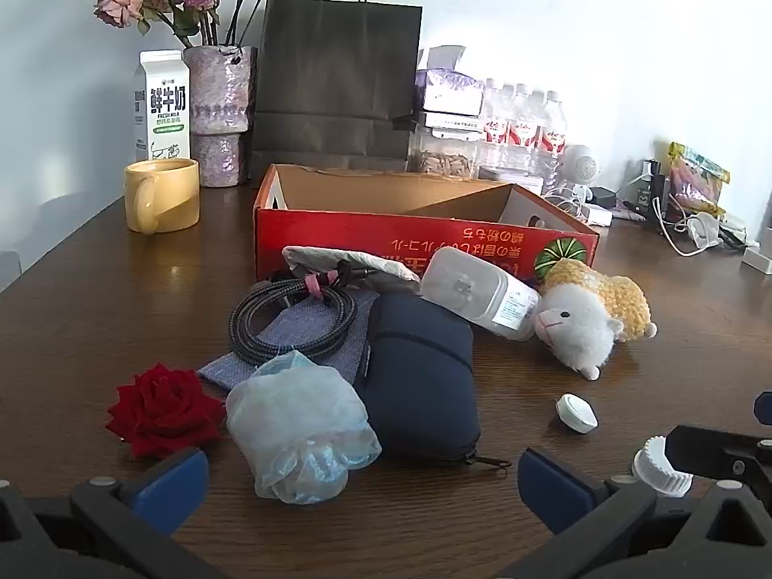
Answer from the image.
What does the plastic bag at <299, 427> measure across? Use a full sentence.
For the plastic bag at <299, 427>, the width is 58 millimetres.
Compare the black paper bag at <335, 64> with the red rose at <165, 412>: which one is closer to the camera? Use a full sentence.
Of the black paper bag at <335, 64> and the red rose at <165, 412>, the lower depth value goes to the red rose.
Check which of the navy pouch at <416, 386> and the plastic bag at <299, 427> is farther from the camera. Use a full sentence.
Between the plastic bag at <299, 427> and the navy pouch at <416, 386>, the one that lies farther from the camera is the navy pouch.
